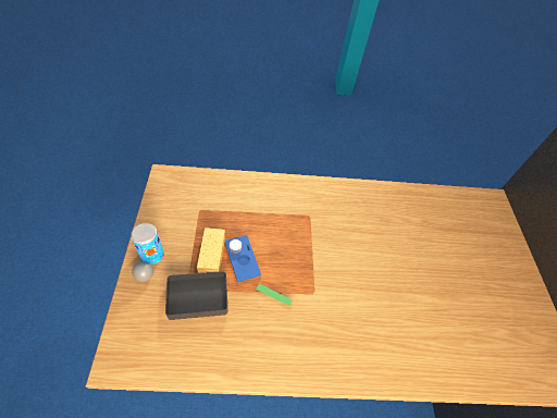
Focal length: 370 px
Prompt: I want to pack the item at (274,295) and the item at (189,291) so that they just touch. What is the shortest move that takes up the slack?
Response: 8.1cm

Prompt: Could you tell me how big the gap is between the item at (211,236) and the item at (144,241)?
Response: 10.8cm

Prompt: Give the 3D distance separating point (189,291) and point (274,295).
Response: 23.4cm

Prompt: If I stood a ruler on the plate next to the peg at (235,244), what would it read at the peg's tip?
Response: 2.1cm

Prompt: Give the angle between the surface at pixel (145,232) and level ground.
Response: 0°

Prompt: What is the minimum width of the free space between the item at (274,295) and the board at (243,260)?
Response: 2.5cm

